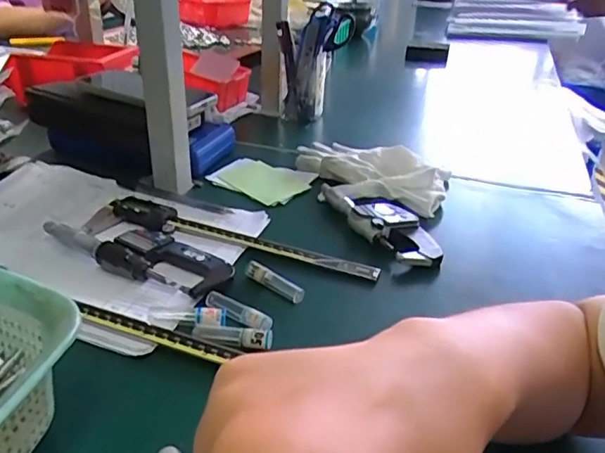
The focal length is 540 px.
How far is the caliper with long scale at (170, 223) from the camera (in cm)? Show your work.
Edges: (87, 221), (380, 270)
Physical size: about 28.0 cm
Apparent size = sqrt((380 - 87)^2 + (270 - 221)^2) = 297 px
Depth = focal length * physical size / apparent size = 540 * 28.0 / 297 = 50.9 cm
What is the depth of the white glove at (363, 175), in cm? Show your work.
Edges: (297, 151), (447, 188)
Physical size: about 17.8 cm
Apparent size = sqrt((447 - 297)^2 + (188 - 151)^2) = 154 px
Depth = focal length * physical size / apparent size = 540 * 17.8 / 154 = 62.4 cm
